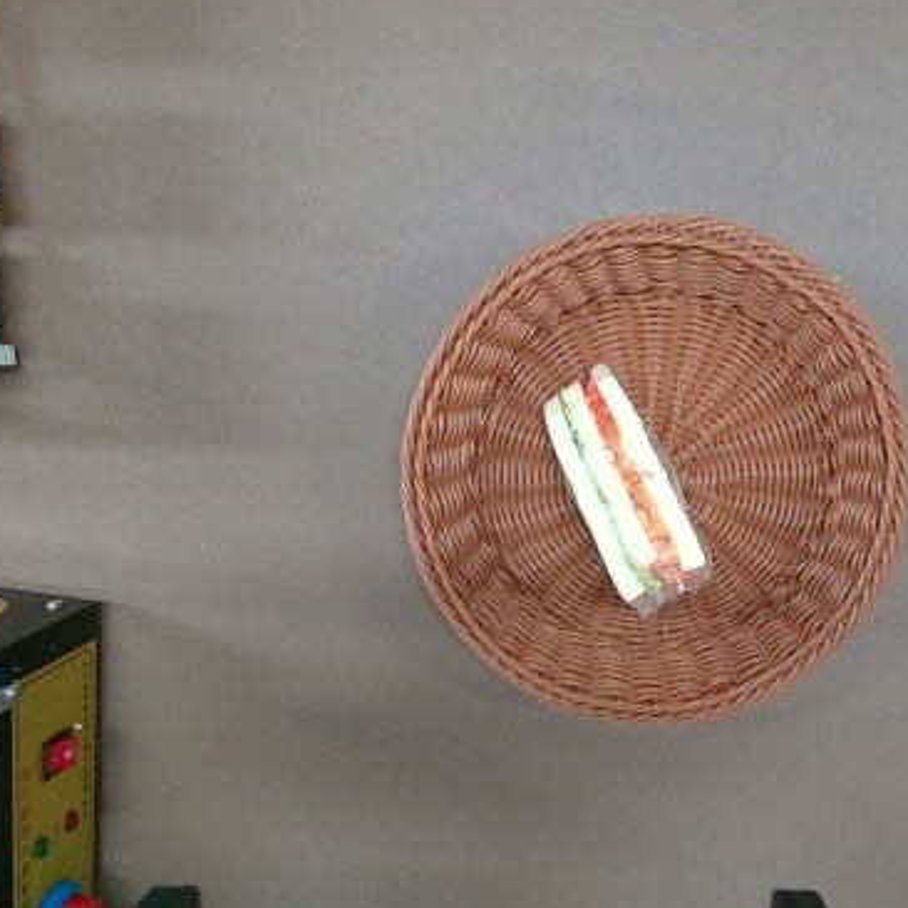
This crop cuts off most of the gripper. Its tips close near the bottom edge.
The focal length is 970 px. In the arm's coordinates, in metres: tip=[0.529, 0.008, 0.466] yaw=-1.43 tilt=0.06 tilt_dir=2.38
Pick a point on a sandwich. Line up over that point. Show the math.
Sandwich: at (616, 470)
Going straight down, the gripper lands at: (572, 535)
Offset right in the image ~ 0.027 m
Offset up in the image ~ 0.047 m
Image right, in the arm's axes = (cos(yaw), sin(yaw)) = (cos(-1.43), sin(-1.43)) = (0.140, -0.990)
Image up, in the arm's axes = (-sin(yaw), cos(yaw)) = (0.990, 0.140)
Move = offset right * image right + offset up * image up = 0.027 * (0.140, -0.990) + 0.047 * (0.990, 0.140) = (0.050, -0.020) m
New position = tip + move = (0.529, 0.008) + (0.050, -0.020) = (0.579, -0.012) m
Length of the move = sqrt(0.050**2 + (-0.020)**2) = 0.054 m
Lined up already (within 0.02 m)? 0.054 >= 0.02, so no
